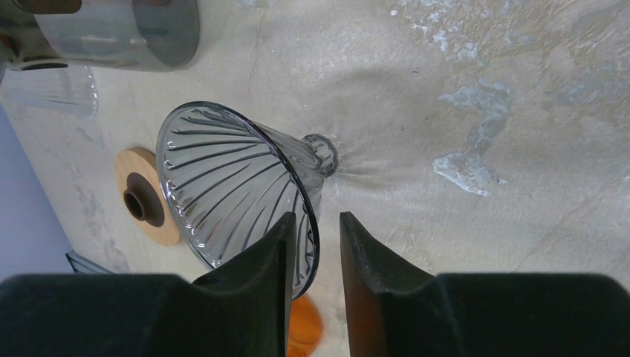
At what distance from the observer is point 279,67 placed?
0.21 meters

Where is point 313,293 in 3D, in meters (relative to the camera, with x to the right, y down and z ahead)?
(-0.007, 0.096, 0.284)

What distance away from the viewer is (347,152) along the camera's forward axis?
0.21 metres

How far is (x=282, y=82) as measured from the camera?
0.21m

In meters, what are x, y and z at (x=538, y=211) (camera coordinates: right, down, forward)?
(0.110, 0.014, 0.161)

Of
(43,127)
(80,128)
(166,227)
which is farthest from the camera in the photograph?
(43,127)

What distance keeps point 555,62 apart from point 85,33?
0.25 meters

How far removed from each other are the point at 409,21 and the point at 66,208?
0.67m

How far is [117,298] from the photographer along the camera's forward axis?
0.106ft

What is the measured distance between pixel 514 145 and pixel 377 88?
0.249 feet

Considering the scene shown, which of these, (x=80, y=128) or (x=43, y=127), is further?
(x=43, y=127)

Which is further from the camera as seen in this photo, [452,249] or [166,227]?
[166,227]

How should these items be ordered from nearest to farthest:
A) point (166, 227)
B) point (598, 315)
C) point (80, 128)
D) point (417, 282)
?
1. point (598, 315)
2. point (417, 282)
3. point (166, 227)
4. point (80, 128)

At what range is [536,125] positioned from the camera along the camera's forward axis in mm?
147

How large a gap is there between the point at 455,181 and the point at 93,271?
0.72 metres

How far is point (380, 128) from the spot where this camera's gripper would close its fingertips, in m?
0.07

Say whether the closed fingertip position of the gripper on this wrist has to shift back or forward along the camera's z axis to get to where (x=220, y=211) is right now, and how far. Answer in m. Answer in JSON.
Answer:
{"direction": "forward", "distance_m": 0.044}

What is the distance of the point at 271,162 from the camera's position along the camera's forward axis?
0.20 meters

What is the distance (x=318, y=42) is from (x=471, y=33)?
0.08 meters

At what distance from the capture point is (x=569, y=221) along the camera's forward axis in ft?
0.51

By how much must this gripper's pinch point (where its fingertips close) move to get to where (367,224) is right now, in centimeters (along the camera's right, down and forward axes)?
(3.3, 1.3, 7.3)

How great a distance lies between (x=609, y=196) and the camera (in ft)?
0.47

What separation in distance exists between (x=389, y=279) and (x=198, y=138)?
0.14 meters

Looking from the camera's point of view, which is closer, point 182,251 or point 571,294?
point 571,294

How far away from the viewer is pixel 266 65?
217mm

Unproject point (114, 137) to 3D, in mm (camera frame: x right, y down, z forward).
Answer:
(-244, -54, 376)

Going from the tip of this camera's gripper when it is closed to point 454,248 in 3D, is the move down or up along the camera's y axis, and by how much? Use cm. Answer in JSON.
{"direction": "down", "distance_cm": 2.4}
